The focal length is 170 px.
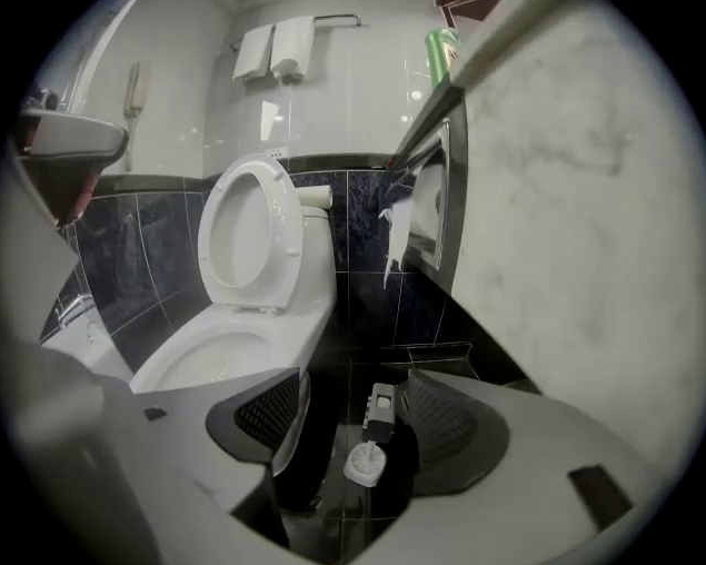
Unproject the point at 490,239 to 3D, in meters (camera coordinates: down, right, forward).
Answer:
(-0.030, 0.095, 0.095)

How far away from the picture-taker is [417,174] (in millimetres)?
207

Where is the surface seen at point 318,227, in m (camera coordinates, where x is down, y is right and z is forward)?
(-0.174, -0.109, 0.510)

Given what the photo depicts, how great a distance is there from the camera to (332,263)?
0.624 m

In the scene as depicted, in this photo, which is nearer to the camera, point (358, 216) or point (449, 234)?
point (449, 234)

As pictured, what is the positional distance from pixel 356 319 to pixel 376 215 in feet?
1.554

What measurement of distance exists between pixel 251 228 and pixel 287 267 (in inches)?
7.02

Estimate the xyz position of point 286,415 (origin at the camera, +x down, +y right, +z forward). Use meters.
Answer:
(0.071, -0.036, 0.072)

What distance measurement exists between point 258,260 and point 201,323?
258mm

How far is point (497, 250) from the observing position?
0.293 ft

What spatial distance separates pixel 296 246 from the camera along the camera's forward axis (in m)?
0.388

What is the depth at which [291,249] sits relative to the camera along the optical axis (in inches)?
15.30

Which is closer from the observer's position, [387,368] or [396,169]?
[396,169]

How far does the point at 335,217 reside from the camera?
24.31 inches

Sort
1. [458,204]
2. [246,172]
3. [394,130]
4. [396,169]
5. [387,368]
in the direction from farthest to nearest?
1. [387,368]
2. [394,130]
3. [246,172]
4. [396,169]
5. [458,204]

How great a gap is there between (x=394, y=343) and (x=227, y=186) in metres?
0.937

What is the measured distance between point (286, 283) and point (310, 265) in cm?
11.2

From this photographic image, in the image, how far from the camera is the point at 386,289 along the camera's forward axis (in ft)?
2.363

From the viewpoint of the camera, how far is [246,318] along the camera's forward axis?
1.394 ft

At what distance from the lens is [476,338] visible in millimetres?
768

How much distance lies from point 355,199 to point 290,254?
1.156 ft

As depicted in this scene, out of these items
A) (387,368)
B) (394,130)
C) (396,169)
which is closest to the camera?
(396,169)

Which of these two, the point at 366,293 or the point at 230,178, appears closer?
the point at 230,178
